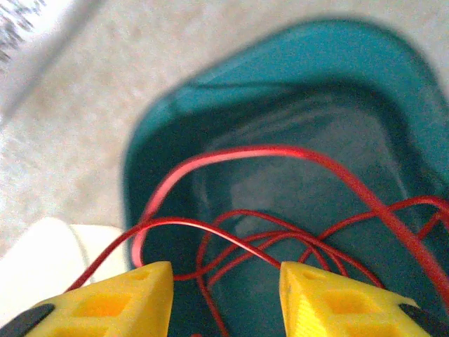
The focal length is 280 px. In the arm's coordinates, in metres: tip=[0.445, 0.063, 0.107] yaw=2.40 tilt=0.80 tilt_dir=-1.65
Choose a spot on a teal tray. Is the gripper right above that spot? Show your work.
Teal tray: pixel (365, 42)
Going straight down, the gripper lands at: (304, 247)
Gap right in the image ≈ 0.046 m
Gap up in the image ≈ 0.091 m
Image right, in the arm's axes = (cos(yaw), sin(yaw)) = (cos(2.40), sin(2.40)) = (-0.737, 0.675)
Image up, in the arm's axes = (-sin(yaw), cos(yaw)) = (-0.675, -0.737)
Move = gap right · image right + gap up · image up = 0.046 · (-0.737, 0.675) + 0.091 · (-0.675, -0.737) = (-0.095, -0.036) m
Target = tip + move = (0.445, 0.063) + (-0.095, -0.036) = (0.350, 0.027) m
Distance to move = √((-0.095)² + (-0.036)²) = 0.102 m
Lined up (within 0.02 m)? 0.102 ≥ 0.02, so no
